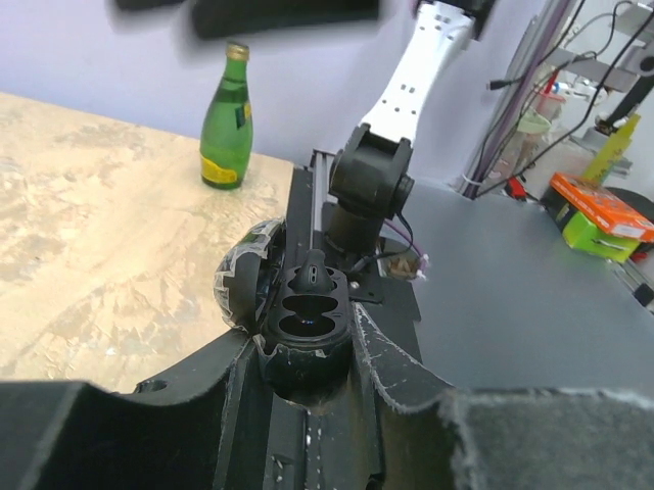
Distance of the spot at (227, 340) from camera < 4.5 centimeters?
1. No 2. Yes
1
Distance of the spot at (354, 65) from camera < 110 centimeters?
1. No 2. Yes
2
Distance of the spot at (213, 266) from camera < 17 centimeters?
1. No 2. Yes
1
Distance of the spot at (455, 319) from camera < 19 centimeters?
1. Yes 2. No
2
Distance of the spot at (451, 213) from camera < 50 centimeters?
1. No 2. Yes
1
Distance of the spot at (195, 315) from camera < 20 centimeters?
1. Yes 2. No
2
